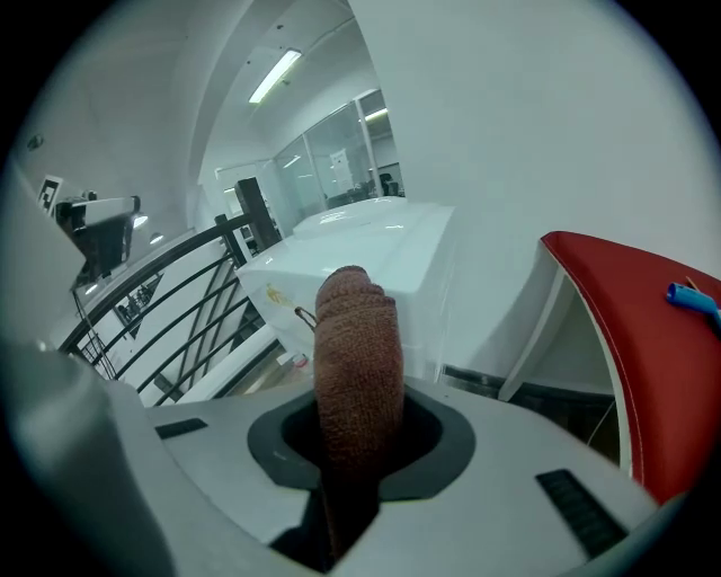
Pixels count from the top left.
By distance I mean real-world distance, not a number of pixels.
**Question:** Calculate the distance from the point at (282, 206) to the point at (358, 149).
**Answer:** 2.30 m

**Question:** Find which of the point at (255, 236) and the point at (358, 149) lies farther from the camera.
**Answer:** the point at (358, 149)

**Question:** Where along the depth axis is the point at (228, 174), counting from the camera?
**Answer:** 2.46 m

